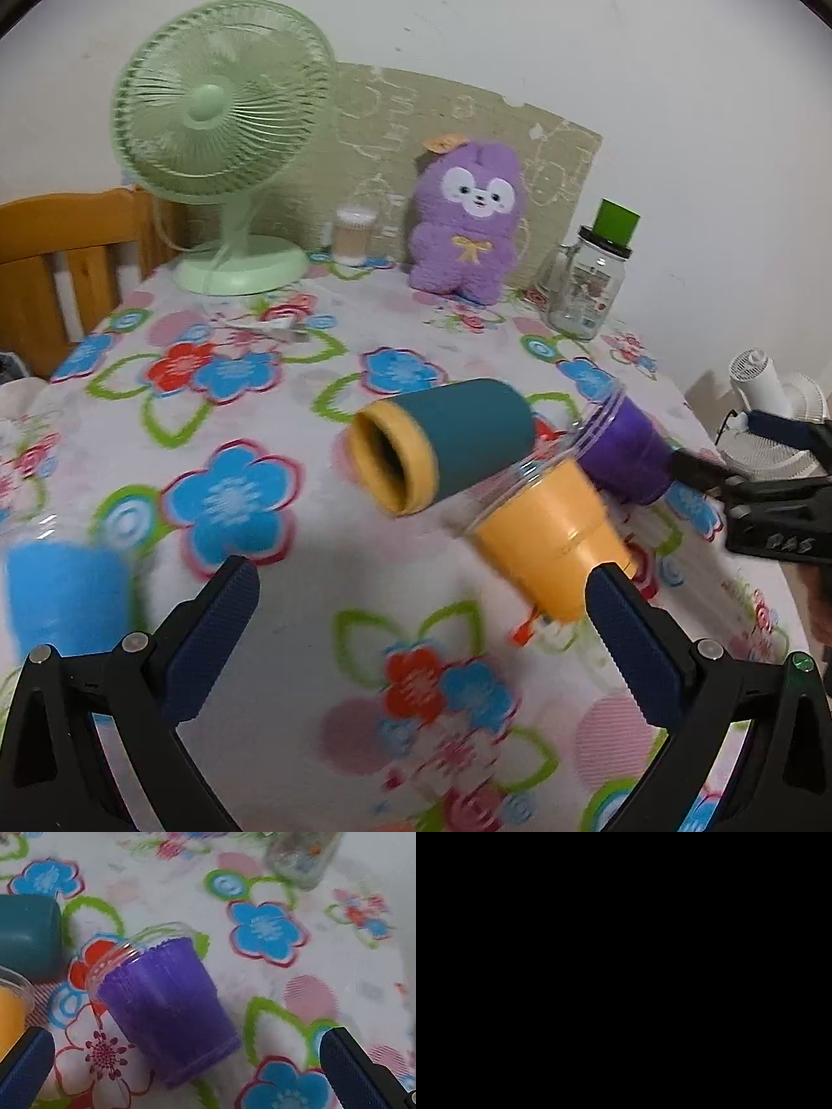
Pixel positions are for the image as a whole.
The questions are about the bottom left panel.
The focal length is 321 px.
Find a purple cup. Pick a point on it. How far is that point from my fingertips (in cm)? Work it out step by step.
Where the fingertips would meet: pixel (189, 1026), depth ≈ 12.9 cm
Purple cup: pixel (169, 1005), depth ≈ 16.6 cm
Ahead = object depth − fingertip depth = 16.6 − 12.9 = 3.7 cm
Right of the fingertips ≈ -1.0 cm
Down from the fingertips ≈ -0.1 cm
Total distance = √(ahead² + right² + down²) = √(3.7² + (-1.0)² + (-0.1)²) = 3.8 cm
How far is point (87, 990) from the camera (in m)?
0.223
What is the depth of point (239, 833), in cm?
43.1
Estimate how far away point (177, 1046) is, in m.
0.161
